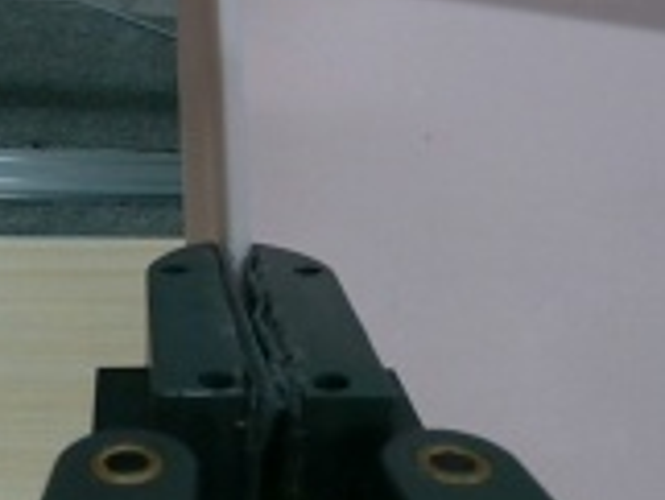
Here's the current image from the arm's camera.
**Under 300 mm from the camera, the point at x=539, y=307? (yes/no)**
Yes.

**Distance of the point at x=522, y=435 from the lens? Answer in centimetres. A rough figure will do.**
18 cm.

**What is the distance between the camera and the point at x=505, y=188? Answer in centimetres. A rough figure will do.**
19 cm.

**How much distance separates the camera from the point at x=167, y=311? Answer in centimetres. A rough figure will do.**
9 cm.

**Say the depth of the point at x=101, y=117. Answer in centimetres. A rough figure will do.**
137 cm.

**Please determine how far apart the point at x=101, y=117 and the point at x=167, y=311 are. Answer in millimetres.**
1345 mm.

